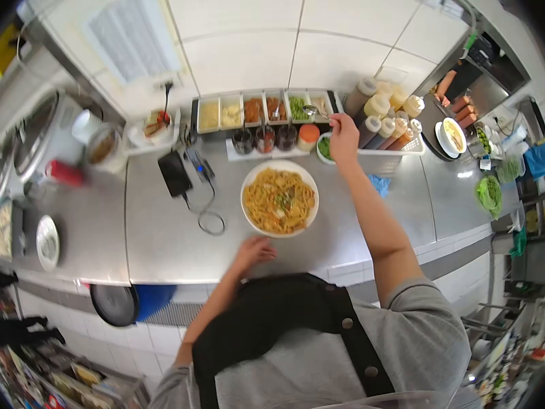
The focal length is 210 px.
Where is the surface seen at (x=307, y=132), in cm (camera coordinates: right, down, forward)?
(11.0, -22.4, 62.4)

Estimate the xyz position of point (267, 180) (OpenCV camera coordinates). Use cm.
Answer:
(-1.6, -7.5, 64.3)

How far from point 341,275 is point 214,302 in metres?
1.245

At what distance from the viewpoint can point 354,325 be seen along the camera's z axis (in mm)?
210

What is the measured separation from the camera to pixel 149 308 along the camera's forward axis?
0.966m

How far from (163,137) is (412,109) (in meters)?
0.864

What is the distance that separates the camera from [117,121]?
59.2cm

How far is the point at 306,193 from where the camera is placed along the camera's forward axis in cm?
63.6

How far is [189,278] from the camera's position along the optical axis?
62.2 centimetres

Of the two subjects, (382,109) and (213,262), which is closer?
(382,109)

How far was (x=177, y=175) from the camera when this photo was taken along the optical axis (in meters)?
0.657

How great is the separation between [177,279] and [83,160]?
60.3 centimetres

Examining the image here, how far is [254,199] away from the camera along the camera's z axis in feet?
1.995

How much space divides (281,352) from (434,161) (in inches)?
41.95

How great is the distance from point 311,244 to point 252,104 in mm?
567

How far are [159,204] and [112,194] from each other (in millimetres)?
223

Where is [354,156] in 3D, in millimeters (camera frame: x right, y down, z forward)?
(184, -107, 434)

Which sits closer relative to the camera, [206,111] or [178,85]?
[178,85]

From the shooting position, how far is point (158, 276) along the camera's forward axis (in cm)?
59.5

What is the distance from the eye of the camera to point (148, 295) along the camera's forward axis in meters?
0.886
